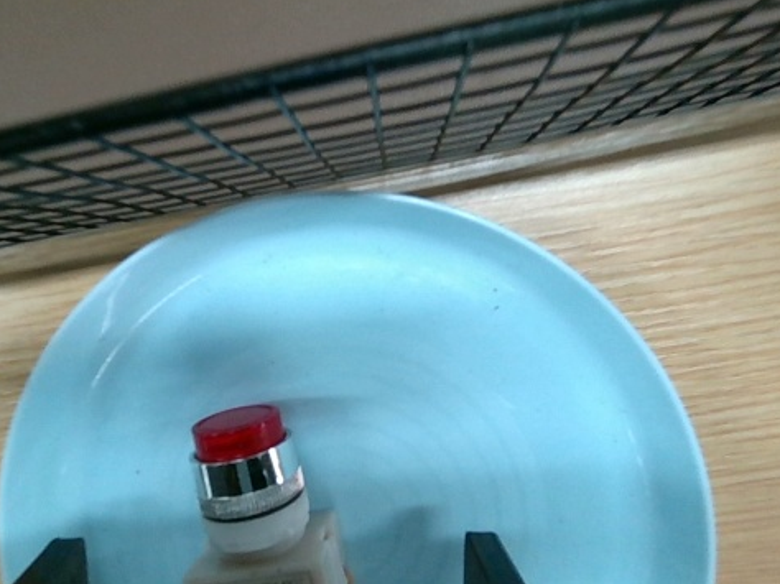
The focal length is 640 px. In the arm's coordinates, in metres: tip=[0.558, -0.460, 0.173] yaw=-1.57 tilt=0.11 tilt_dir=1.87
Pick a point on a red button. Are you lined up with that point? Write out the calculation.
Red button: at (257, 540)
Where the gripper would land: (279, 549)
Gap right in the image ~ -0.004 m
Gap up in the image ~ 0.006 m
Image right, in the arm's axes = (cos(yaw), sin(yaw)) = (cos(-1.57), sin(-1.57)) = (0.001, -1.000)
Image up, in the arm's axes = (-sin(yaw), cos(yaw)) = (1.000, 0.001)
Move = gap right * image right + gap up * image up = -0.004 * (0.001, -1.000) + 0.006 * (1.000, 0.001) = (0.006, 0.004) m
Target = tip + move = (0.558, -0.460) + (0.006, 0.004) = (0.564, -0.456) m
Length of the move = sqrt(0.006**2 + 0.004**2) = 0.007 m
Lined up (within 0.02 m)? 0.007 < 0.02, so yes
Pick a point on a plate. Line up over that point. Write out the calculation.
Plate: at (496, 400)
Where the gripper would land: (279, 549)
Gap right in the image ~ 0.057 m
Gap up in the image ~ 0.034 m
Image right, in the arm's axes = (cos(yaw), sin(yaw)) = (cos(-1.57), sin(-1.57)) = (0.001, -1.000)
Image up, in the arm's axes = (-sin(yaw), cos(yaw)) = (1.000, 0.001)
Move = gap right * image right + gap up * image up = 0.057 * (0.001, -1.000) + 0.034 * (1.000, 0.001) = (0.034, -0.057) m
Target = tip + move = (0.558, -0.460) + (0.034, -0.057) = (0.592, -0.517) m
Length of the move = sqrt(0.034**2 + (-0.057)**2) = 0.066 m
Already lined up (within 0.02 m)? 0.066 >= 0.02, so no
